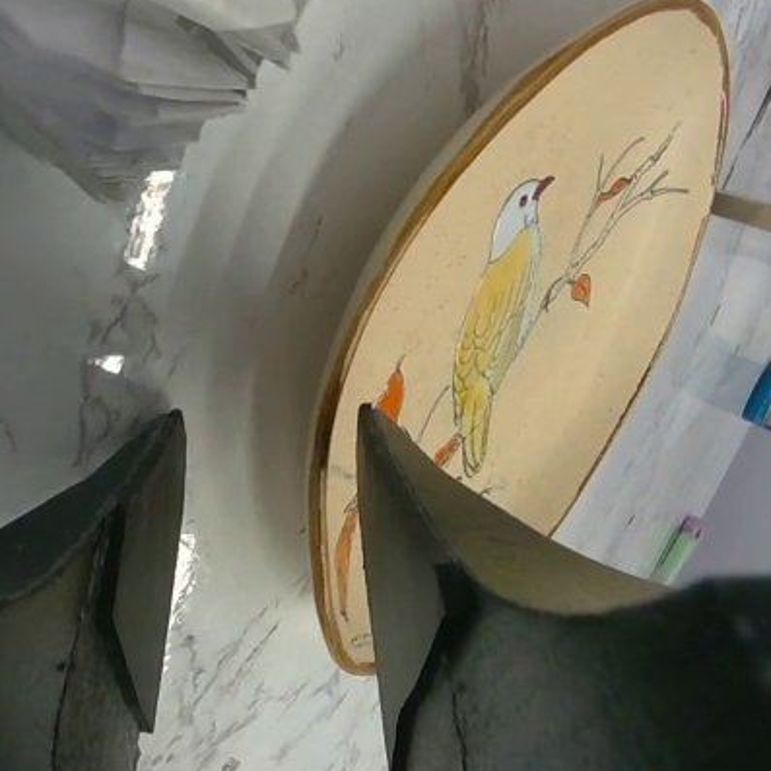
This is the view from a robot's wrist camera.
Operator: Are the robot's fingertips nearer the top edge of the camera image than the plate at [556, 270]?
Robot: No.
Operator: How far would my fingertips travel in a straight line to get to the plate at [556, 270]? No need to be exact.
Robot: Around 11 centimetres.
